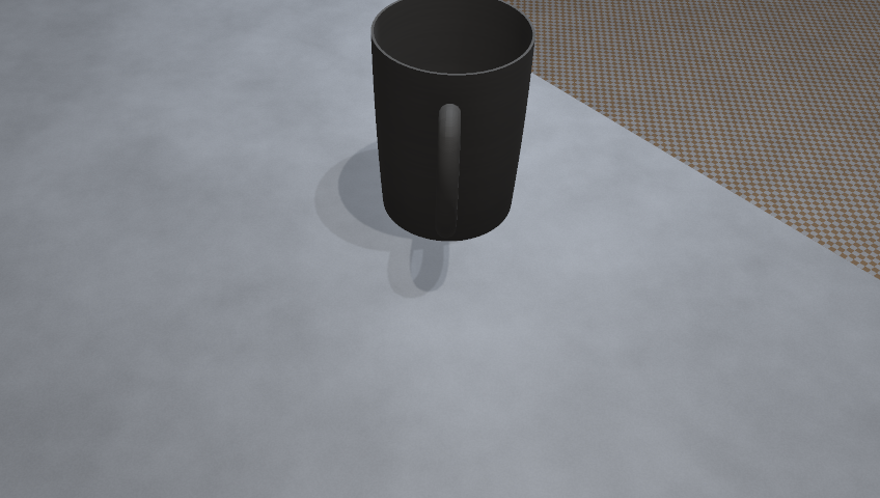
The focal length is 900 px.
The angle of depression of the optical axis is 44°.
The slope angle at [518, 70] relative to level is 89°.
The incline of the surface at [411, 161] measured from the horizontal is 88°.
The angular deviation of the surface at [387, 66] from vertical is 0°.
